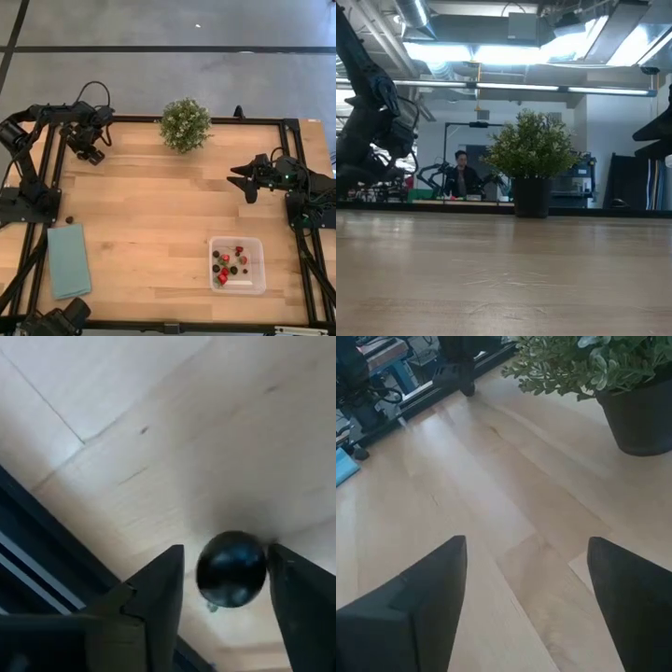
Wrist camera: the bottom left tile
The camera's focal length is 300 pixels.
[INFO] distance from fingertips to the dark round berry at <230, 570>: 2 centimeters.
